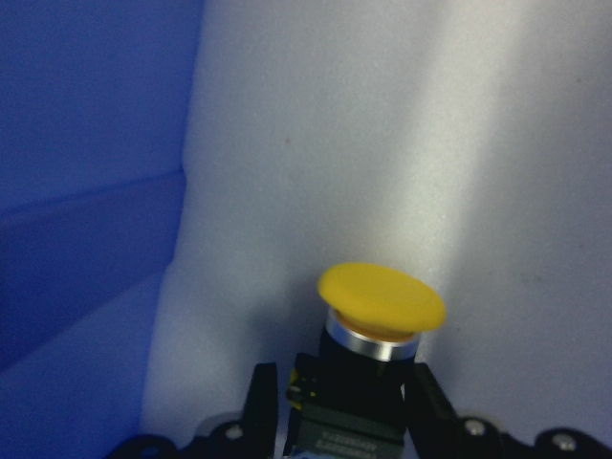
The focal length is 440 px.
### Not the pixel distance, the real one: how far is the point at (x=491, y=325) from the point at (x=517, y=269)? Reply in plain English.
Measured point to point, the point at (x=491, y=325) and the point at (x=517, y=269) are 0.9 inches apart.

### The point at (x=79, y=184) closer than the point at (x=491, y=325)? (yes/no)
yes

### From the camera, how far is the point at (x=479, y=151)? Reply in plain English.
As far as I can tell, the point at (x=479, y=151) is 5.7 inches from the camera.

### What's the camera depth reading for the point at (x=486, y=93)? Reply in plain English.
Along the camera's viewing axis, the point at (x=486, y=93) is 5.5 inches out.

### Depth reading at the point at (x=517, y=269)? Reply in plain English.
The point at (x=517, y=269) has a depth from the camera of 5.9 inches.

### The point at (x=79, y=184) to the point at (x=357, y=405), how far? Reply in plain English.
In the real scene, the point at (x=79, y=184) and the point at (x=357, y=405) are separated by 3.8 inches, point to point.

